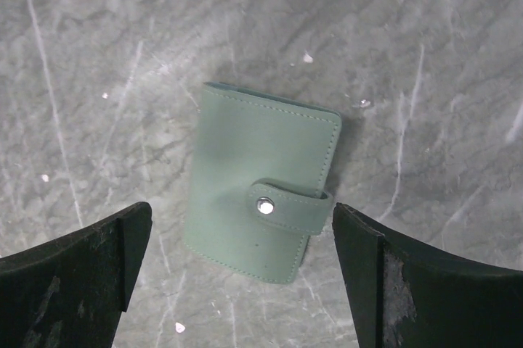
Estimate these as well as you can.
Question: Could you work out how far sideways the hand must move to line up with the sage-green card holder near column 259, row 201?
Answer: right 9 millimetres

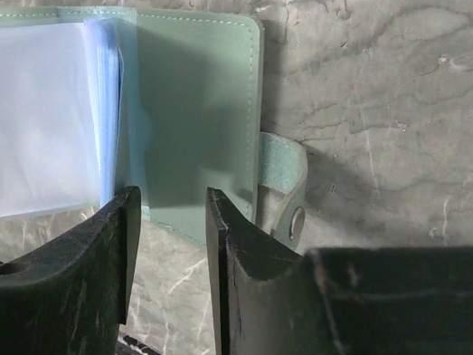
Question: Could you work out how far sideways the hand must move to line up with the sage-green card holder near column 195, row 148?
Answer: right 9 millimetres

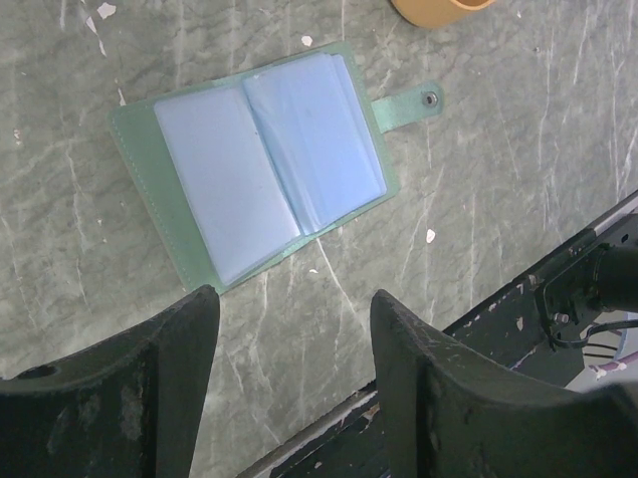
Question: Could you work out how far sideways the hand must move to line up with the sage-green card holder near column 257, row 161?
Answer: left 23 millimetres

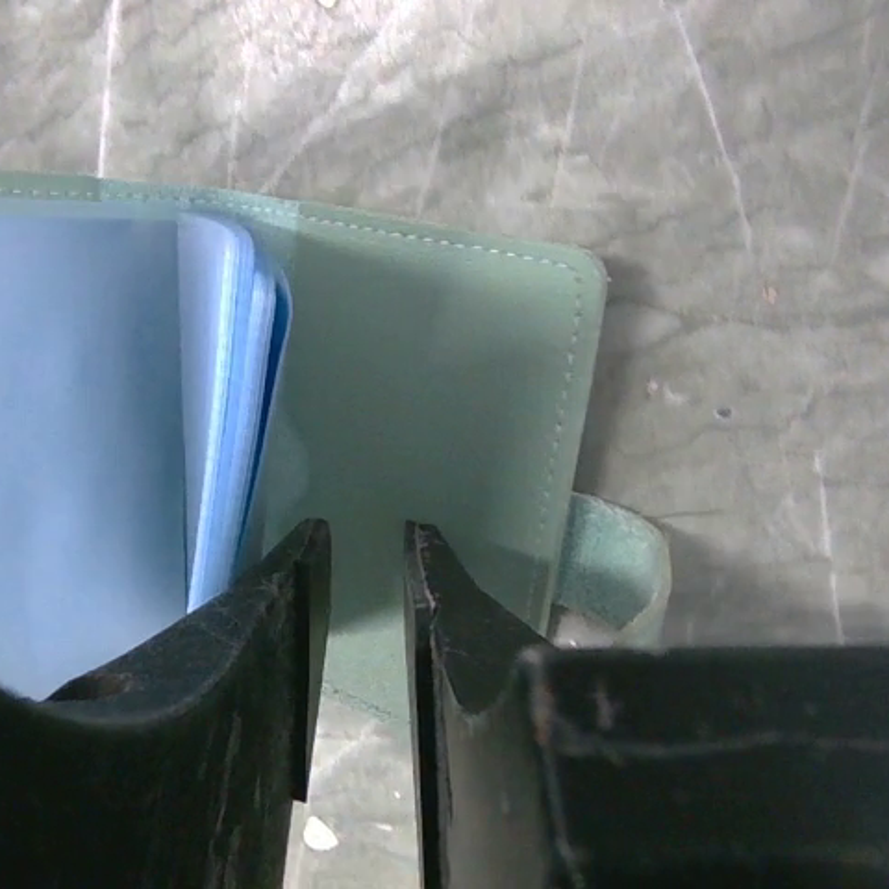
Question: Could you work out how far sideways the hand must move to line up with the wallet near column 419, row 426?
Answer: right 10 millimetres

